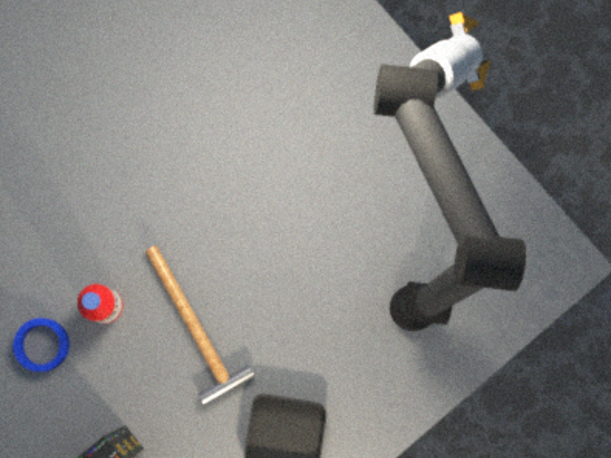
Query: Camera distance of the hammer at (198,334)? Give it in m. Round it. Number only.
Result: 1.6
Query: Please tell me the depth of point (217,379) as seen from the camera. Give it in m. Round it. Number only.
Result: 1.5
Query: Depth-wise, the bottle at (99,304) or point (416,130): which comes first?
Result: point (416,130)
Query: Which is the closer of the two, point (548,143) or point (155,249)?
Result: point (155,249)
